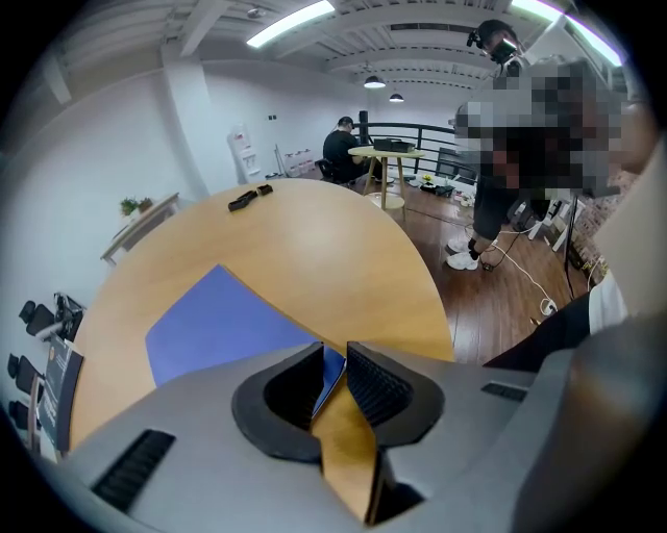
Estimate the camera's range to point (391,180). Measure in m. 2.364 m
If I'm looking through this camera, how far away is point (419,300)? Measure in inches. 5.3 in
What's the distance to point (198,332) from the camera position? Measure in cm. 12.8 cm
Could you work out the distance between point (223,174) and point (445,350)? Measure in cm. 313.4 cm
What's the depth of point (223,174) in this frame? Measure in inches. 80.1 in
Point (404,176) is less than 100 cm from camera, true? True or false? False
